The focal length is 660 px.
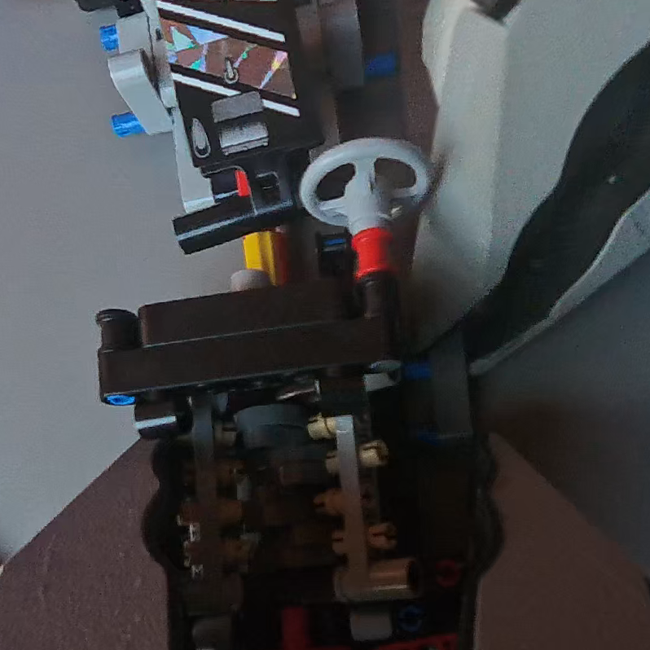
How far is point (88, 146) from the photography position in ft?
0.636

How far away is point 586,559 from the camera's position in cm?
8.9

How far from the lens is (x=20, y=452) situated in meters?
0.166

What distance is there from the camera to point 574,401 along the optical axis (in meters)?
0.153
